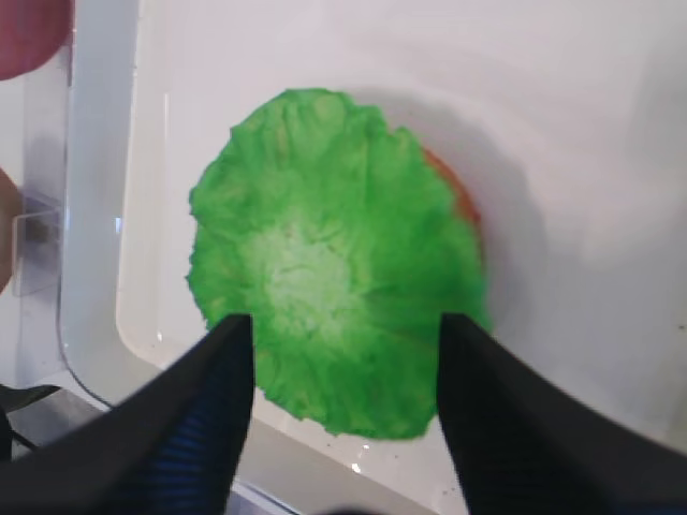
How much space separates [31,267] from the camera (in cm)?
28.2

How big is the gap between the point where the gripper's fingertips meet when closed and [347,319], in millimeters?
40

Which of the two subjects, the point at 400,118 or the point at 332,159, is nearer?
the point at 332,159

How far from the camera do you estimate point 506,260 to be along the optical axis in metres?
0.17

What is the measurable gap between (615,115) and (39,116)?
256 mm

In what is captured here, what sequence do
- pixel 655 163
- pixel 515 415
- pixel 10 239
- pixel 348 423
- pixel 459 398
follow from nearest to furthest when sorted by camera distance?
pixel 515 415 → pixel 459 398 → pixel 655 163 → pixel 348 423 → pixel 10 239

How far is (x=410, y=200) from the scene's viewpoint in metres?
0.15

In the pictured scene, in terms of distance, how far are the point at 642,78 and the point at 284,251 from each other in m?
0.11

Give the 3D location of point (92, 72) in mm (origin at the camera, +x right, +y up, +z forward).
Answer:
(-105, 70, 218)

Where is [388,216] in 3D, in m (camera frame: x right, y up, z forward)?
(0.012, 0.007, 0.151)

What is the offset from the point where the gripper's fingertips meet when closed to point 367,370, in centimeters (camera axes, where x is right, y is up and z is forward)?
(0.7, -1.5, 4.0)

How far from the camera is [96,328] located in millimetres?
256

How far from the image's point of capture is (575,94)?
153 millimetres

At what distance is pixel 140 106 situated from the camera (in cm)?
23.1

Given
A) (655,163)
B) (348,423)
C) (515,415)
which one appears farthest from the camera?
(348,423)

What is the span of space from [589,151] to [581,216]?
0.02 meters

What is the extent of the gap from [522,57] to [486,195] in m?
0.04

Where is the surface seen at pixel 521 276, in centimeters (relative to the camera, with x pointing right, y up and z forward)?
(5.6, -1.1, 16.9)

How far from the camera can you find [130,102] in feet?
0.76

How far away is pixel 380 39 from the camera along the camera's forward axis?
0.579 ft

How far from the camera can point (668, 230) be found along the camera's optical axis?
149mm

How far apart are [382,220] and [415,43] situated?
6.3 cm

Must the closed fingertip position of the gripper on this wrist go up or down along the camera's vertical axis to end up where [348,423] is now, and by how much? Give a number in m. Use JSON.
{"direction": "down", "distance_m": 0.033}

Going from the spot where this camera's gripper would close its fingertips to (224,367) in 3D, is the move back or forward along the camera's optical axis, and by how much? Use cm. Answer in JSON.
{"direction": "back", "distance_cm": 2.6}

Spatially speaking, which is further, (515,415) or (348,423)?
(348,423)

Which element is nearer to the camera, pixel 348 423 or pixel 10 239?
pixel 348 423

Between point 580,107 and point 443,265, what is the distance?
61mm
